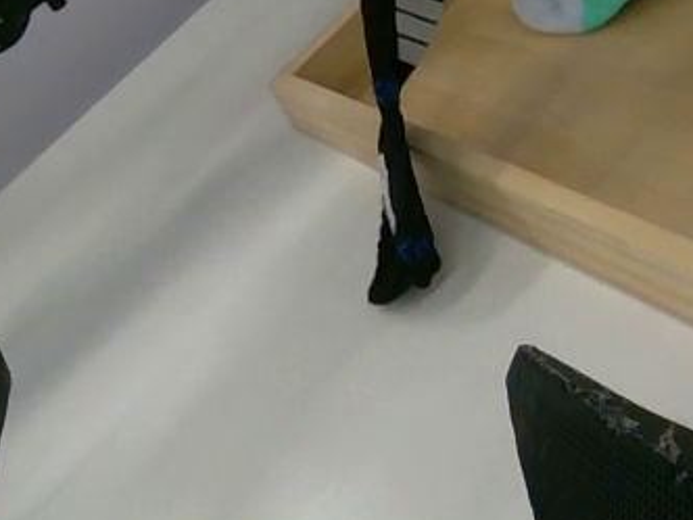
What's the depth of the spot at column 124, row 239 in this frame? 65.5cm
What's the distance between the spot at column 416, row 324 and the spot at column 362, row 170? 14.9cm
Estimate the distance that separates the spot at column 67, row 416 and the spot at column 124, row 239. 16.0cm
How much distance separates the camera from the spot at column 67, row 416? 55.7cm
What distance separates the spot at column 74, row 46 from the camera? 84.9cm
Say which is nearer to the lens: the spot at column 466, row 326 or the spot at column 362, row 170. the spot at column 466, row 326
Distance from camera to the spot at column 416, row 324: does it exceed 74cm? no
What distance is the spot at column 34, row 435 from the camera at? 55.8cm
